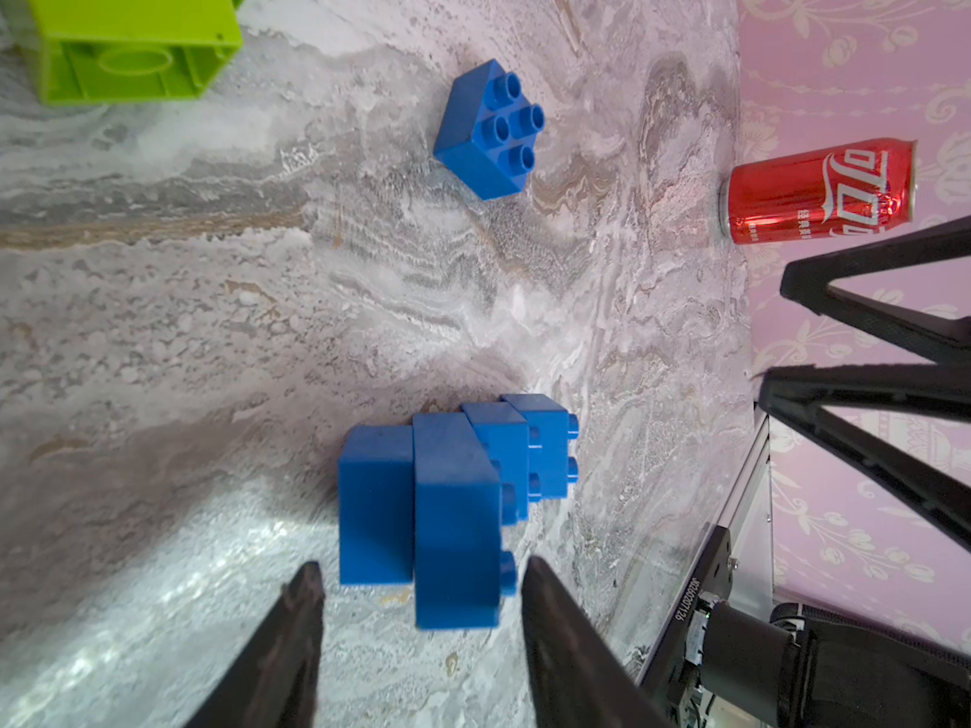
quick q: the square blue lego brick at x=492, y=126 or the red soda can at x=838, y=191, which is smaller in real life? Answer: the square blue lego brick
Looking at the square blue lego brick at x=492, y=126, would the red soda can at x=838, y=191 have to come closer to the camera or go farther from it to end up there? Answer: closer
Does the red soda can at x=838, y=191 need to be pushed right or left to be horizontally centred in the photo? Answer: left
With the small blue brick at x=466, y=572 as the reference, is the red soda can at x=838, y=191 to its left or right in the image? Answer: right
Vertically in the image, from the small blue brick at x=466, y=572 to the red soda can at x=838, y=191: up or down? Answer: up
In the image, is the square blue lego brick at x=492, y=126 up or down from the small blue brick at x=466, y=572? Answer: up
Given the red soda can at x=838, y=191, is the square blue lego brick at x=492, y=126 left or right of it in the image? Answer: left
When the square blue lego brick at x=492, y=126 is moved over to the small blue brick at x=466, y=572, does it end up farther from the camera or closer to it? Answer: closer
